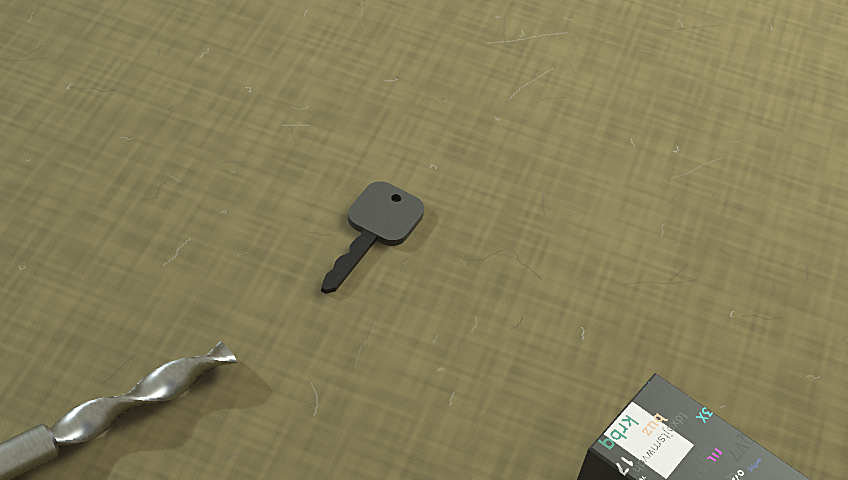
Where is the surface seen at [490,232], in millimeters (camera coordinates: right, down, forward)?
(26, -3, 533)

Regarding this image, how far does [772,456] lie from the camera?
1.409ft

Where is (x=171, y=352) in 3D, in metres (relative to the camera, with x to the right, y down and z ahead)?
(-0.088, 0.039, 0.484)

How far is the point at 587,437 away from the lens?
47.9 centimetres

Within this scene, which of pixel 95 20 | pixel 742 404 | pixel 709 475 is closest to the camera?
pixel 709 475

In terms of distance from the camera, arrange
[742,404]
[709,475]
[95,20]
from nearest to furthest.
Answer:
[709,475] < [742,404] < [95,20]

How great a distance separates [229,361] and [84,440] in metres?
0.055

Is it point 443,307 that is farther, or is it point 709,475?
point 443,307

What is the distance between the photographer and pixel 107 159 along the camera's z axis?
0.537 m

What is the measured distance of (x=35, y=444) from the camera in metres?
0.444

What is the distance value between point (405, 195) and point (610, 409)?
0.116 m

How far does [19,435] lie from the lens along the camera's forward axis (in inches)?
17.56

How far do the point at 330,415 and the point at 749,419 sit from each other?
0.148 metres

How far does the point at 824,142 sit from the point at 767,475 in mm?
202

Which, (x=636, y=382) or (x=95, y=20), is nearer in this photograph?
(x=636, y=382)

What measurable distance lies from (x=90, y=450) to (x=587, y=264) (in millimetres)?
195

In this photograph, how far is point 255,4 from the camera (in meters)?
0.601

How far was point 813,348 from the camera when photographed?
512mm

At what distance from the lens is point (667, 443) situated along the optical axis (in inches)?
16.88

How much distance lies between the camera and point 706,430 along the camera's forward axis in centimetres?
43.3

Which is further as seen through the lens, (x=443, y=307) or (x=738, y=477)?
(x=443, y=307)

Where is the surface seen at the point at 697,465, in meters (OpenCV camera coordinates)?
(0.084, 0.069, 0.425)

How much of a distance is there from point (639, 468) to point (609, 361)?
8.2cm
